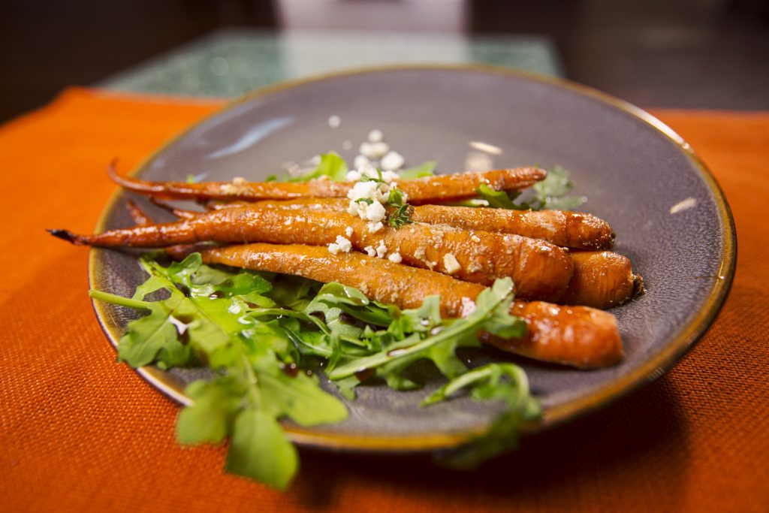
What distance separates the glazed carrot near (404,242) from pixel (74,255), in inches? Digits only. 5.6
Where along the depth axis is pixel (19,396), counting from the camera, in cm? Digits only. 19.2
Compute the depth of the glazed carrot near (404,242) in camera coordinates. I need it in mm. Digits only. 194
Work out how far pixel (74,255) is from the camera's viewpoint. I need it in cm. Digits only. 25.5
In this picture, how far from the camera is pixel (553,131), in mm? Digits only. 269
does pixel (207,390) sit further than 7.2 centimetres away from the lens Yes
